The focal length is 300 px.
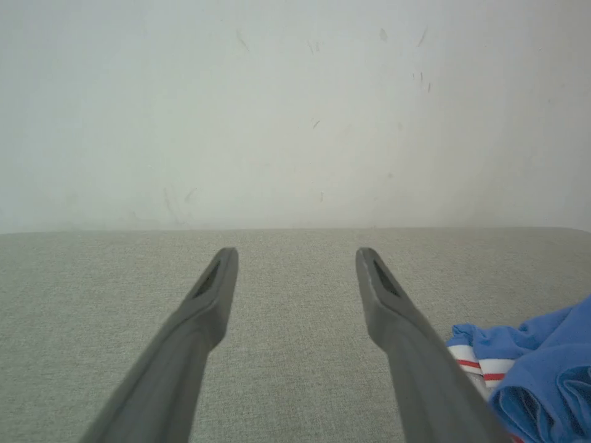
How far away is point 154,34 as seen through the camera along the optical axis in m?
0.394

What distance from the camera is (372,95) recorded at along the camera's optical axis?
0.476 m

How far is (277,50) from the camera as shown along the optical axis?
0.423m

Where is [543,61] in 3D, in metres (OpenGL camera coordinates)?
(0.426, 0.275, -0.486)

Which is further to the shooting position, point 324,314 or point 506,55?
point 506,55

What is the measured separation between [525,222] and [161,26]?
2.657ft

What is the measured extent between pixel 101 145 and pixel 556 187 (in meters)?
0.893

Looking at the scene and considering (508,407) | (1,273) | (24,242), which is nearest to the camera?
(508,407)

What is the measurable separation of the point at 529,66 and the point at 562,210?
1.269ft

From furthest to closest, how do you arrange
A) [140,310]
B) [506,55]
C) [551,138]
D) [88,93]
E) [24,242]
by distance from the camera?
[551,138], [506,55], [88,93], [24,242], [140,310]

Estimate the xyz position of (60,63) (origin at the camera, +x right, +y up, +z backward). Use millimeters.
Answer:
(-313, 210, -397)

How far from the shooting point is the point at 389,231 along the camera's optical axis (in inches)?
17.80

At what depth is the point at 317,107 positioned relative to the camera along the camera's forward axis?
47.4 centimetres

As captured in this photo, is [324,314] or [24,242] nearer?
[324,314]

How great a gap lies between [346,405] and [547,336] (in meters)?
0.178

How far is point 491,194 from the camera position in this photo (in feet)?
2.044

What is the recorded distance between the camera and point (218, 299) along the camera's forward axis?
0.082m

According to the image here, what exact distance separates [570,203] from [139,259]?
0.885m

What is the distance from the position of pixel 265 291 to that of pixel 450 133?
0.448 m

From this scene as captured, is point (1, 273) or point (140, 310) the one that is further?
point (1, 273)

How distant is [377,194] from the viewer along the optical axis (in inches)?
22.80

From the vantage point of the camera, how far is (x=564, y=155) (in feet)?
1.964

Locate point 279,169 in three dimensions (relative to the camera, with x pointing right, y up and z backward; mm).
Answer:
(-27, 89, -521)
